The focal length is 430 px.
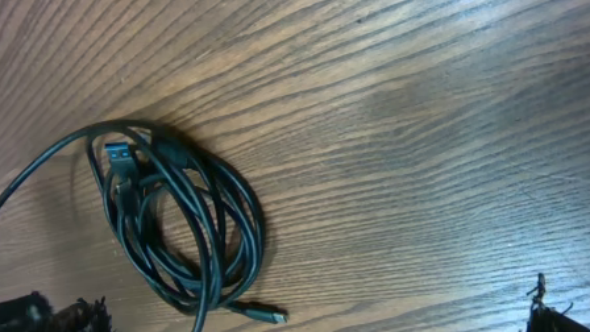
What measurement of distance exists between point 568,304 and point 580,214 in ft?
0.16

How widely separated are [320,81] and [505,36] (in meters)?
0.08

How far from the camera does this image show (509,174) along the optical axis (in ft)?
0.59

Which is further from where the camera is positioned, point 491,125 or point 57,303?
point 57,303

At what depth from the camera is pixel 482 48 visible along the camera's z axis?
0.552 feet

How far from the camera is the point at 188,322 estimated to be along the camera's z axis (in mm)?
337

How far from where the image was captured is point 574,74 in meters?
0.16

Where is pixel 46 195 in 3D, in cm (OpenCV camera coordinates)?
(-20.5, 2.5, 36.4)

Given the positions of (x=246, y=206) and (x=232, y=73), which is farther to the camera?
(x=246, y=206)

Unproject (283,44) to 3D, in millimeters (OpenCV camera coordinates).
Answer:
(-5, -60, 210)

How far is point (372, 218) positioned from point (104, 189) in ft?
0.64

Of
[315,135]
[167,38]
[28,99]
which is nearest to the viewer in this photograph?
[315,135]

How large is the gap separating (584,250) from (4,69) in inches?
15.22

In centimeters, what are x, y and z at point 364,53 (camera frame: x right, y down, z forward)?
(3.2, -5.1, 19.3)

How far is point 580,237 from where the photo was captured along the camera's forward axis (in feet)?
0.58

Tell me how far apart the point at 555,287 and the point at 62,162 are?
337 millimetres

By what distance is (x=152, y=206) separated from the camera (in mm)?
301

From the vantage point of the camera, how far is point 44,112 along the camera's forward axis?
32.3 centimetres

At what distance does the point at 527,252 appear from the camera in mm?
189

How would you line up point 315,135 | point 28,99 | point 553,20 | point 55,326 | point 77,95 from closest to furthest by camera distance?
point 55,326, point 553,20, point 315,135, point 77,95, point 28,99

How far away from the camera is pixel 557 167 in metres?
0.17

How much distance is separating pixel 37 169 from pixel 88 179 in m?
0.06
